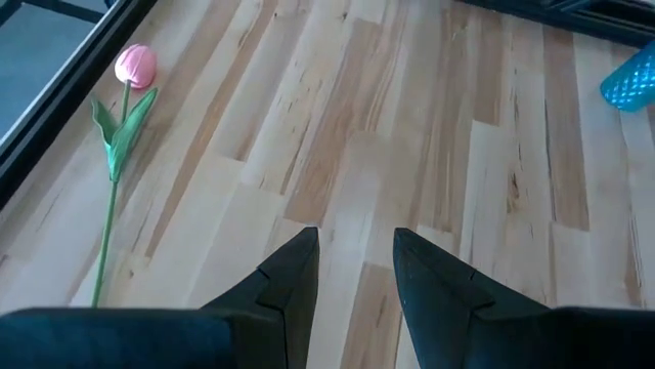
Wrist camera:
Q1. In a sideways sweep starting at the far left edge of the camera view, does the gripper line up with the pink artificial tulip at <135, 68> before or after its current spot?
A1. Before

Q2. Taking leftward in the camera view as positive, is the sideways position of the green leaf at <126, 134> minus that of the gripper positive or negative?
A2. Positive

